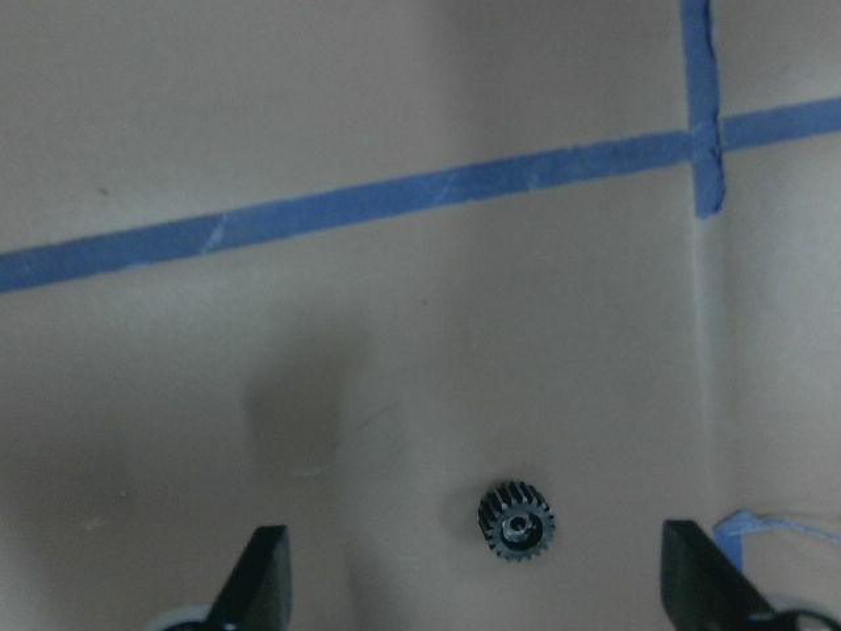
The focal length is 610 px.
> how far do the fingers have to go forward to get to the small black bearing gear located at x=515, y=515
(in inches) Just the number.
1
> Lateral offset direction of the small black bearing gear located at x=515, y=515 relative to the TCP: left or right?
right
